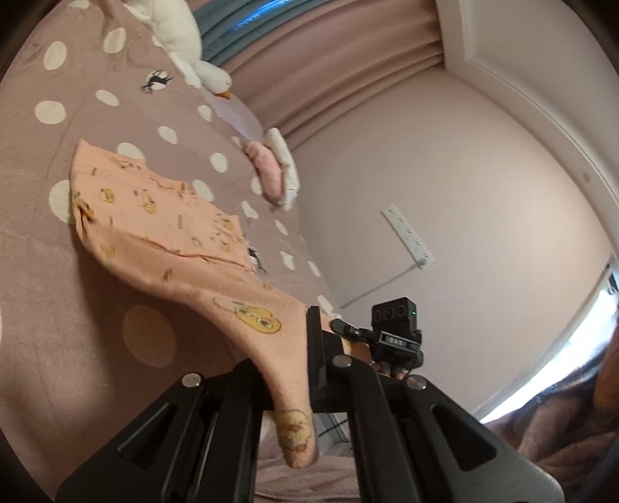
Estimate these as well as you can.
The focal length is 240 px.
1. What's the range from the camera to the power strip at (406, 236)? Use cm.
127.7
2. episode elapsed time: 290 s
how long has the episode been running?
It has been running for 290 s.
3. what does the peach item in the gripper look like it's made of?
It looks like soft fabric with a small yellow print.
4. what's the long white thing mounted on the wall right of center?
It looks like a power strip or outlet panel with a cord coming off it.
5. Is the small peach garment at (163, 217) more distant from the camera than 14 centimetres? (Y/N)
Y
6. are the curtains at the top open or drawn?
mostly drawn
